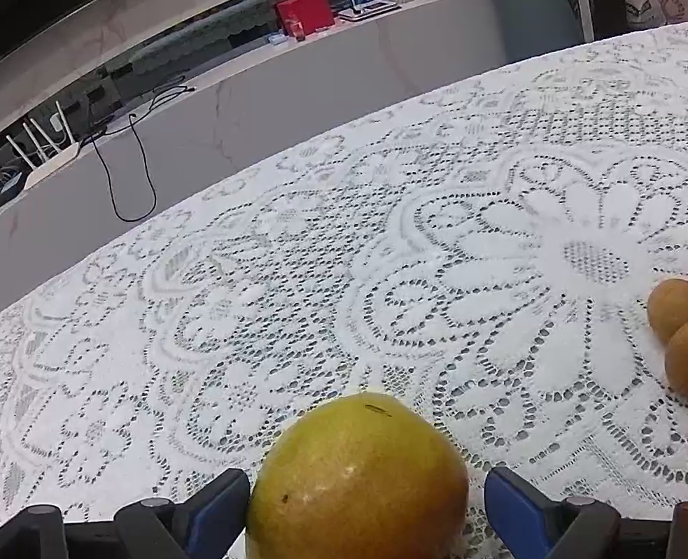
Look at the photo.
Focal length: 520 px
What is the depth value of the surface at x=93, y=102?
About 1.455m

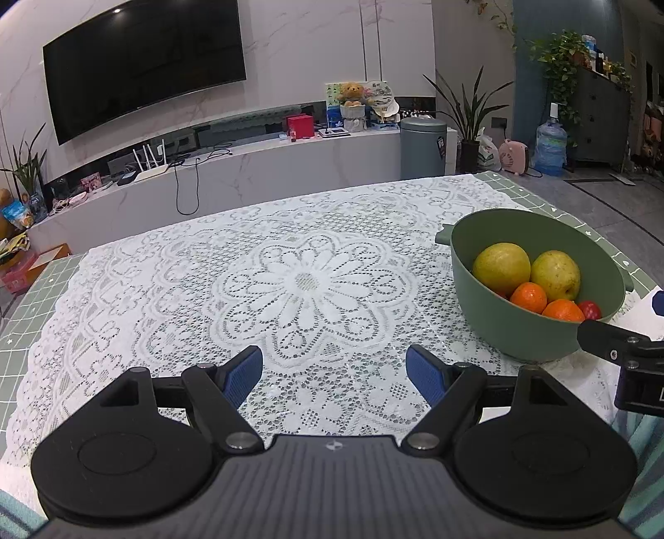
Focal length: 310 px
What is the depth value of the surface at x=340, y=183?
About 1.673m

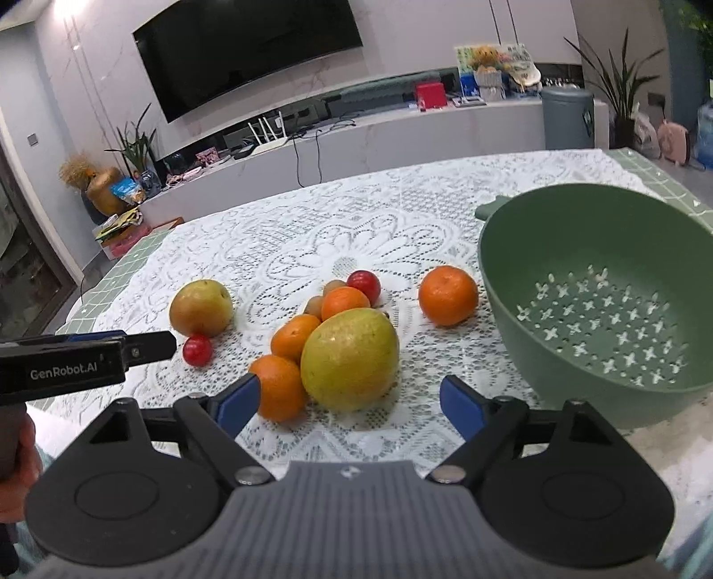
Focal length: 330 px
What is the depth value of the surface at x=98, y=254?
About 2.167m

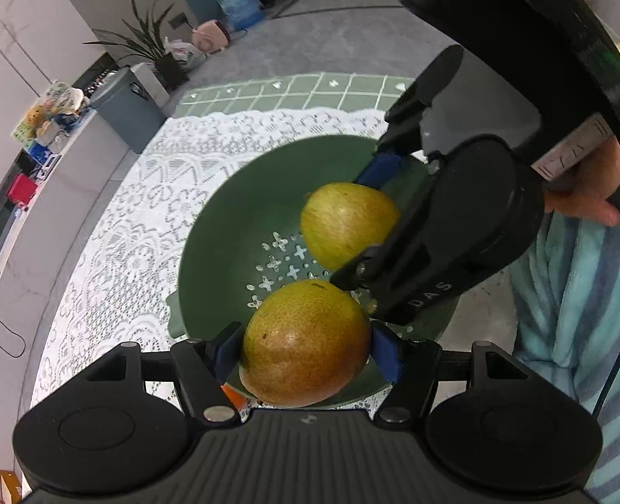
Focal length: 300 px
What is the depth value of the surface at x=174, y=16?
About 1.489m

